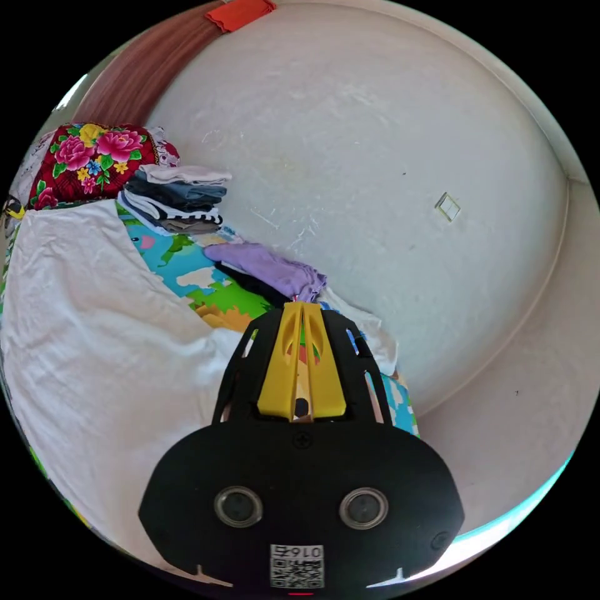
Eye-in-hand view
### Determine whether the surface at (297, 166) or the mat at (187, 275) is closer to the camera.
That would be the mat at (187, 275).

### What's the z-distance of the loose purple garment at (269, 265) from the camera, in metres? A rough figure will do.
The camera is 0.70 m from the loose purple garment at (269, 265).

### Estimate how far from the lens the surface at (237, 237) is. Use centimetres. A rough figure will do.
Roughly 101 cm from the viewpoint.

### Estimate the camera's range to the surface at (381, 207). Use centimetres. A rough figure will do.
83 cm.

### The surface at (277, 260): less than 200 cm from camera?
Yep.

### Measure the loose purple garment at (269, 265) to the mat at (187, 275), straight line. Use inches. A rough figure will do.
Estimated: 12 in.

